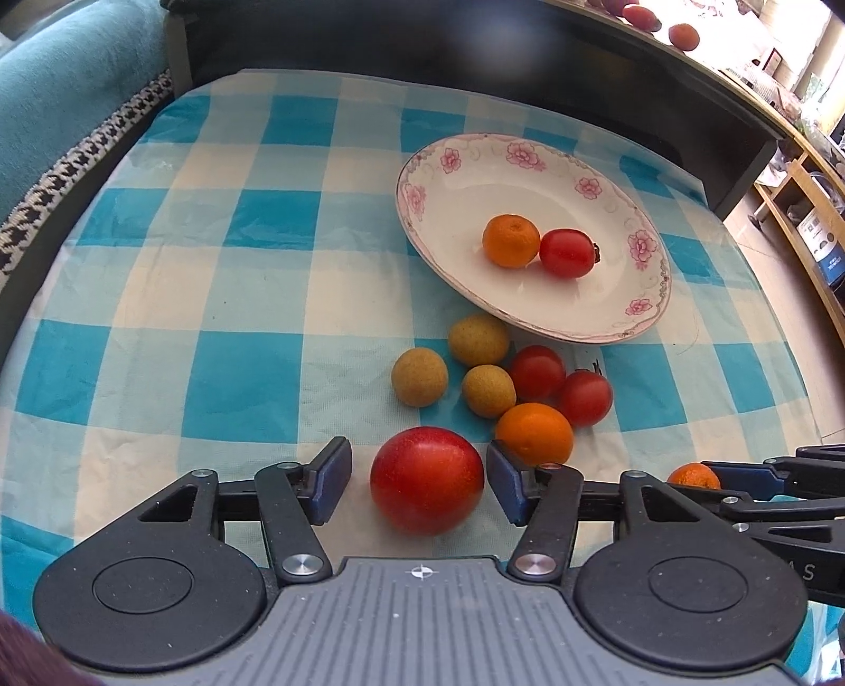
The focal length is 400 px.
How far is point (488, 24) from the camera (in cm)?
22.6
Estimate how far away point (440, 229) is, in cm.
23.1
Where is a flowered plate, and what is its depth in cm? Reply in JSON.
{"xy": [459, 182], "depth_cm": 25.5}
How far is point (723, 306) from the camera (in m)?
0.260
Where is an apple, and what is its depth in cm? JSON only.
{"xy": [426, 475], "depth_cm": 12.4}
